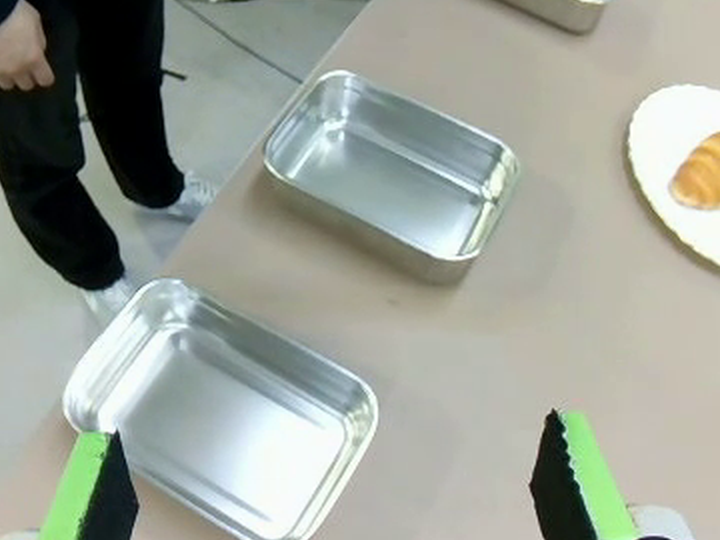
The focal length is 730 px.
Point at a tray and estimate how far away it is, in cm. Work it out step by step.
Position in the image: (243, 423)
Edges: (170, 494), (267, 331)
Apparent size = sqrt((267 - 170)**2 + (494 - 331)**2) = 190 px
Real size ~ 13.0 cm
Depth = focal length * real size / apparent size = 730 * 13.0 / 190 = 49.9 cm
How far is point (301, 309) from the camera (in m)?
0.548
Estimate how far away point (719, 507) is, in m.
0.468
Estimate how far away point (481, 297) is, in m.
0.557
